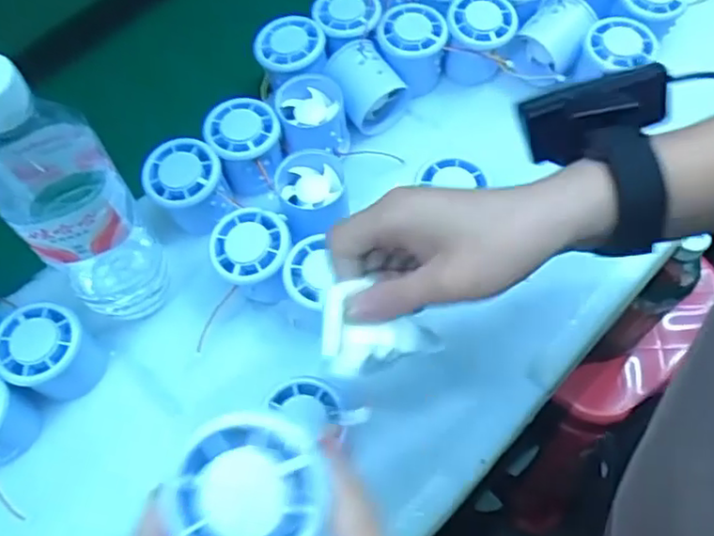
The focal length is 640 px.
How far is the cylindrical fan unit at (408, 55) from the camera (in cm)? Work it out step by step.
Endpoints: (411, 3), (411, 98)
Real size ≈ 8.0 cm
Apparent size = 98 − 3 = 95 px
Distance from the camera = focal length × real size ÷ apparent size = 640 × 8.0 ÷ 95 = 53.9 cm
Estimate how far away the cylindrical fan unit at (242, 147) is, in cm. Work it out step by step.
Endpoints: (243, 97), (243, 197)
Real size ≈ 7.8 cm
Apparent size = 197 − 97 = 100 px
Distance from the camera = focal length × real size ÷ apparent size = 640 × 7.8 ÷ 100 = 49.9 cm
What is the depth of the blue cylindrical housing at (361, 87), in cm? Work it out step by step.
Endpoints: (336, 51), (393, 124)
Real size ≈ 7.6 cm
Apparent size = √((393 − 336)² + (124 − 51)²) = 93 px
Distance from the camera = focal length × real size ÷ apparent size = 640 × 7.6 ÷ 93 = 52.3 cm
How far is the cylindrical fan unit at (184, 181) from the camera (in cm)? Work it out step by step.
Endpoints: (156, 148), (218, 221)
Real size ≈ 7.3 cm
Apparent size = √((218 − 156)² + (221 − 148)²) = 96 px
Distance from the camera = focal length × real size ÷ apparent size = 640 × 7.3 ÷ 96 = 48.7 cm
